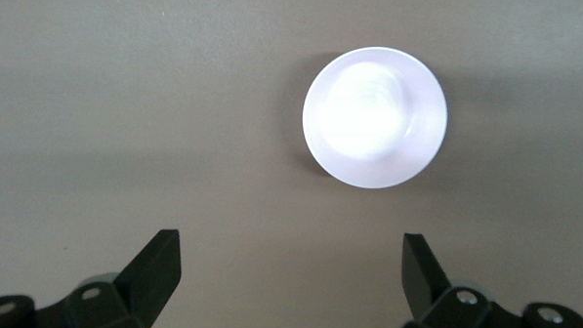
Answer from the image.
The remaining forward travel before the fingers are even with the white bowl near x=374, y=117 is 8 inches.
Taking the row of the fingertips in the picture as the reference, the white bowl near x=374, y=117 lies above it.
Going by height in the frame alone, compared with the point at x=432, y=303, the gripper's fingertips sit higher.
